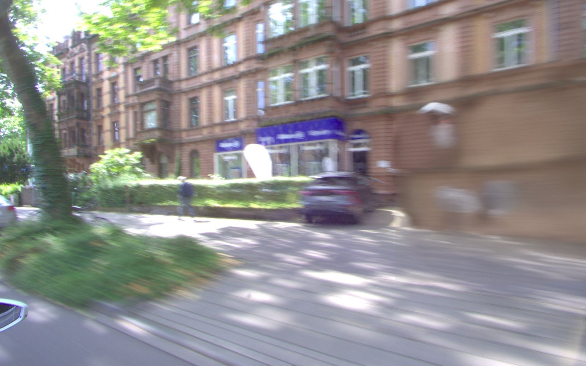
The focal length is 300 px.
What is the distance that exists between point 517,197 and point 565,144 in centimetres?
653

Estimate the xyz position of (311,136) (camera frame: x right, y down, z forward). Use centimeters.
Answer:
(94, -260, 1555)

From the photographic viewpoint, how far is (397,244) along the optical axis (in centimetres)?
686

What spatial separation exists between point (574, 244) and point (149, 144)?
1008 inches

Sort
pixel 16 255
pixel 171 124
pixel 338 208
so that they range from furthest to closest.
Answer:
pixel 171 124 > pixel 338 208 > pixel 16 255

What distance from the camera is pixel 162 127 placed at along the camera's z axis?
2267 centimetres

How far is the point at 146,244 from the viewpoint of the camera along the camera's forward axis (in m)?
5.27

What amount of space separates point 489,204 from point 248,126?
14876mm

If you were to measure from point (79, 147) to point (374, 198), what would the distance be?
98.6ft

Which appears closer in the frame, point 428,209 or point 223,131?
point 428,209

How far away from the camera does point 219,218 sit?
12031 mm

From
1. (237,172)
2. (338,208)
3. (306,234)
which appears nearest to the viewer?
(306,234)

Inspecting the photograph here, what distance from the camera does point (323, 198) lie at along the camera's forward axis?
9419mm

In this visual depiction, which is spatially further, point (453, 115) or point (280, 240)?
point (453, 115)

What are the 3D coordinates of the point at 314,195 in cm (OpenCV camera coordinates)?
(67, 20, 957)

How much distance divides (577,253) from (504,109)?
902 cm

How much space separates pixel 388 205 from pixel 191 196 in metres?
9.34

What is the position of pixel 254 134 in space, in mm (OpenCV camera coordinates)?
(-2506, -3354, 19310)

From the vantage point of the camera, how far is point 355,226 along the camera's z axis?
9.37 meters

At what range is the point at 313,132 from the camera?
15496mm

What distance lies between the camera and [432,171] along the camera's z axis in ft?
48.3

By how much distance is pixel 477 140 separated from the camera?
45.0 ft

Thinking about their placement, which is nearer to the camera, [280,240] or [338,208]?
[280,240]
